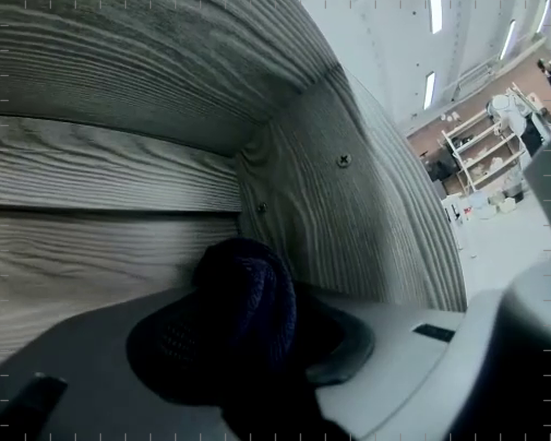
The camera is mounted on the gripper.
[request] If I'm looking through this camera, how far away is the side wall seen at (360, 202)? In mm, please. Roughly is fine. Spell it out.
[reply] eighty millimetres
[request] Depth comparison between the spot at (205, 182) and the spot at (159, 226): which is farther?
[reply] the spot at (205, 182)
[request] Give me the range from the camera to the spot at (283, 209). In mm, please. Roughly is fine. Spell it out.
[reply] one hundred nine millimetres
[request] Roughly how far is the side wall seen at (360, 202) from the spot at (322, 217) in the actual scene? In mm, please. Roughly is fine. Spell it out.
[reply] twenty-two millimetres
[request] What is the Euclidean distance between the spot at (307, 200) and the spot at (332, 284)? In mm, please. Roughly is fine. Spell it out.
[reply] fifty millimetres
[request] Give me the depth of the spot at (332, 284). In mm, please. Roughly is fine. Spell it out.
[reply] ninety-one millimetres
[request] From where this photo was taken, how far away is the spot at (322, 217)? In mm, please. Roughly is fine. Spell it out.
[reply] ninety-three millimetres
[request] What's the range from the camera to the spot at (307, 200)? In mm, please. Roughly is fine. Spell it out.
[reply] ninety-eight millimetres
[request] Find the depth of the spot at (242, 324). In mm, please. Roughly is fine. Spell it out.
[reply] seventy-nine millimetres
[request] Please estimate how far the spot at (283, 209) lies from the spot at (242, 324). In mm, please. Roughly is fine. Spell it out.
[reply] seventy-two millimetres
